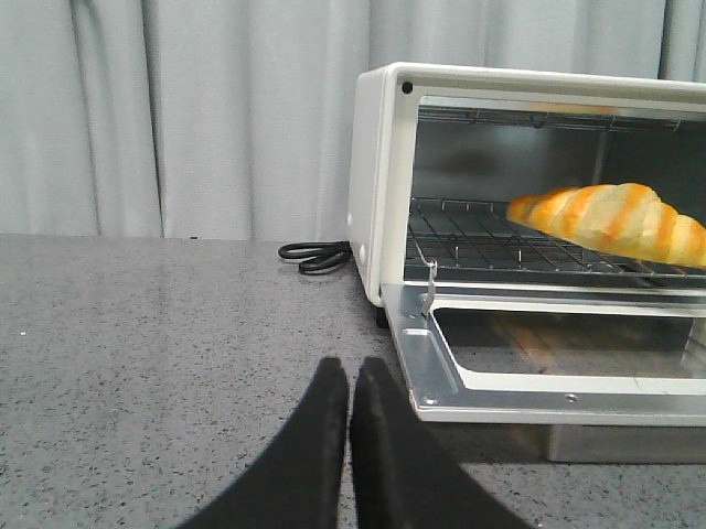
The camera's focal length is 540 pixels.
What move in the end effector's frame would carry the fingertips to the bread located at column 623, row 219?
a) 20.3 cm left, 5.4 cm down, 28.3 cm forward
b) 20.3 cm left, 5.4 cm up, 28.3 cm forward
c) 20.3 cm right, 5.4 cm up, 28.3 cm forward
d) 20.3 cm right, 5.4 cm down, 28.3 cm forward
d) 20.3 cm right, 5.4 cm down, 28.3 cm forward
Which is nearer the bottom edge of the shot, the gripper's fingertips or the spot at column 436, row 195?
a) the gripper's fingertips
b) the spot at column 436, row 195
a) the gripper's fingertips
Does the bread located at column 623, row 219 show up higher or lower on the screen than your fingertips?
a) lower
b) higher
b) higher
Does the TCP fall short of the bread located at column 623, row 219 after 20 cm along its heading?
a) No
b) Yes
b) Yes
